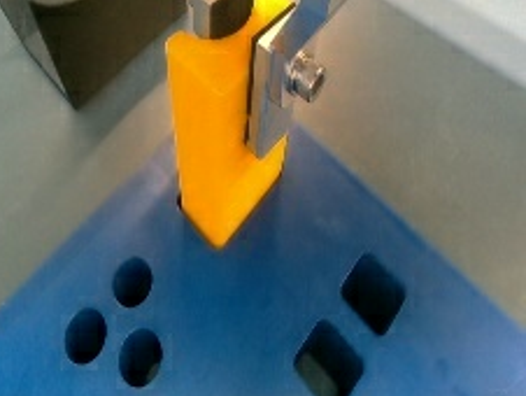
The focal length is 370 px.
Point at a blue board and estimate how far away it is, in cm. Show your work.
Pixel: (208, 348)
Endpoints: (5, 306), (492, 306)
Size in the image = 492 - 5 = 487 px
Real size: about 21.8 cm
Depth = focal length * real size / size in the image = 370 * 21.8 / 487 = 16.6 cm
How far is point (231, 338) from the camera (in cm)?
15.7
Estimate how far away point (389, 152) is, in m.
0.254
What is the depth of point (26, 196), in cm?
24.9
